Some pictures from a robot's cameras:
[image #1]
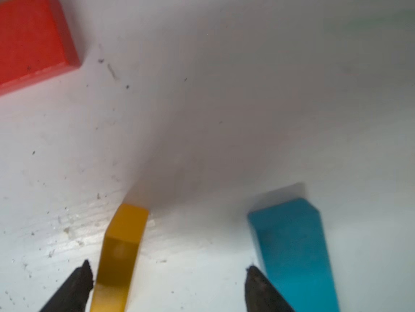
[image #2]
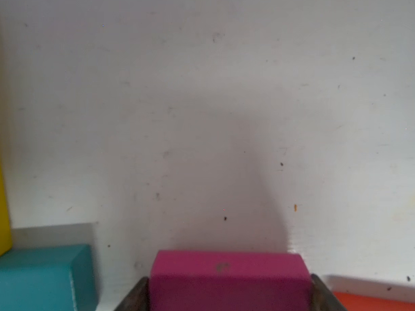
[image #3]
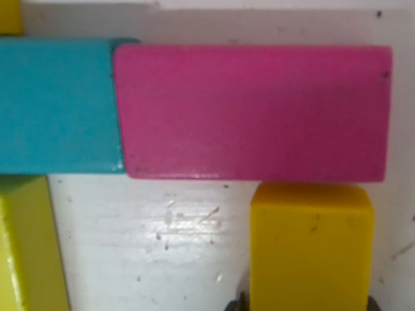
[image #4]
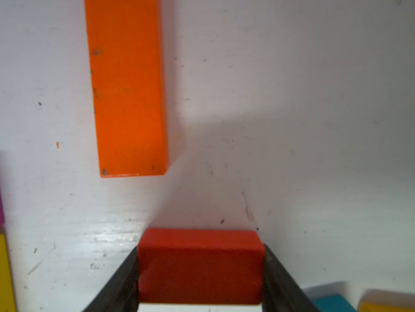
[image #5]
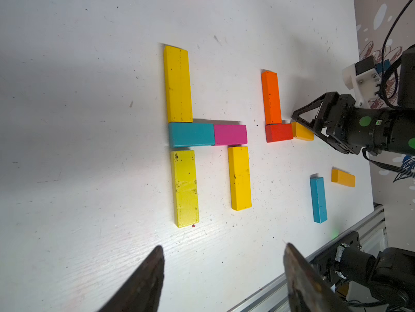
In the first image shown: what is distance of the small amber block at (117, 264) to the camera 0.095 meters
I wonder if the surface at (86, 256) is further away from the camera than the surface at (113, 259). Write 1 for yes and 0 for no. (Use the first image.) 1
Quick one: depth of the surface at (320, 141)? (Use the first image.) 0.129 meters
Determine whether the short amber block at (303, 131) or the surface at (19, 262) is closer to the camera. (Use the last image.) the surface at (19, 262)
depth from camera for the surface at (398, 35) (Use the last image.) 0.465 meters
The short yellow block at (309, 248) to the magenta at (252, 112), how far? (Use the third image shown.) 0.033 meters
